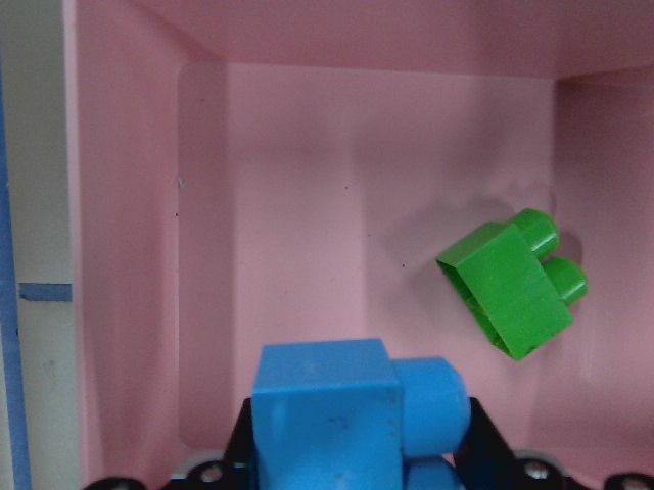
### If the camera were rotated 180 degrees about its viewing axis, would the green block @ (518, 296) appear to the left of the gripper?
yes

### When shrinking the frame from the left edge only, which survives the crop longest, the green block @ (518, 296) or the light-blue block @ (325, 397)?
the green block

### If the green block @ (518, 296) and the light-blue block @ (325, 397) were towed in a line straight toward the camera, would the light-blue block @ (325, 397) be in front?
yes

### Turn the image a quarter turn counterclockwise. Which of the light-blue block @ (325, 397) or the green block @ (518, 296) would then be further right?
the light-blue block

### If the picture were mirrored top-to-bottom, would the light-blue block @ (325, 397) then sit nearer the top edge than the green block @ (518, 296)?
yes

